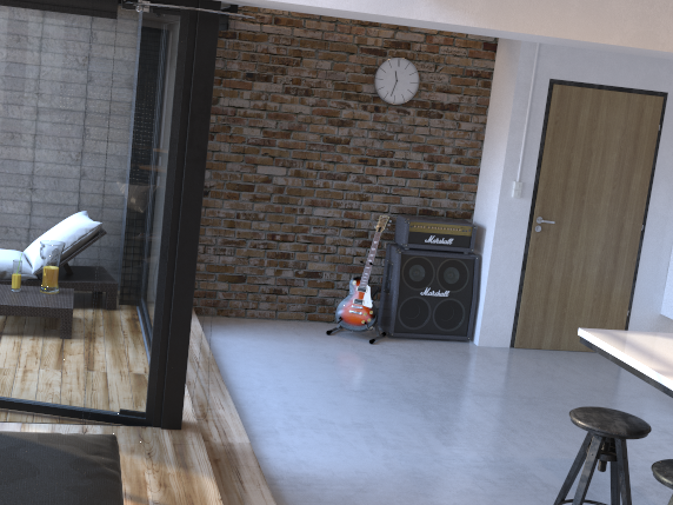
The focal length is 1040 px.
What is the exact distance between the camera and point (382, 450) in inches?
225

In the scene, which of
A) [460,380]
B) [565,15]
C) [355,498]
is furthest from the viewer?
[460,380]

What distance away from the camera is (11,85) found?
4870 mm

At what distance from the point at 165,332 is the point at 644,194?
15.6 feet

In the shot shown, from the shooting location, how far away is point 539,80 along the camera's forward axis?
7.97m

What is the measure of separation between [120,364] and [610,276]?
468 cm

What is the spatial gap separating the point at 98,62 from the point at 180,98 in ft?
1.38

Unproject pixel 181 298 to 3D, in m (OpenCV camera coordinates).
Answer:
(-0.74, 0.22, 4.95)

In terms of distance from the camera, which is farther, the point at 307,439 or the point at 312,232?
the point at 312,232

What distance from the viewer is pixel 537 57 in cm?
790

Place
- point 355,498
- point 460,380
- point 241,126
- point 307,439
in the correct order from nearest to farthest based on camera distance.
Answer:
point 355,498
point 307,439
point 460,380
point 241,126

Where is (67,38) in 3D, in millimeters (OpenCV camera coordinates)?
(-1248, -994, 4821)

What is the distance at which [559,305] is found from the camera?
27.4ft

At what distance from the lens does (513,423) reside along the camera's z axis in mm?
6453

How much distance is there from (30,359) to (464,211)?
4.36 metres

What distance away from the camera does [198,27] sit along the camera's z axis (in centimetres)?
473

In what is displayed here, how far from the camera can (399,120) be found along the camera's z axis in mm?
8248

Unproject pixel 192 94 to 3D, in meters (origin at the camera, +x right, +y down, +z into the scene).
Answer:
(-0.66, -0.72, 4.78)

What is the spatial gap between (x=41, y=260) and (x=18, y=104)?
2.46 feet

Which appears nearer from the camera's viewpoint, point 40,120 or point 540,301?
point 40,120

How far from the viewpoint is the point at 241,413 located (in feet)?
19.8

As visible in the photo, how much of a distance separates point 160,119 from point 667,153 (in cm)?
491

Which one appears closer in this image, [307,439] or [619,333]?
[619,333]
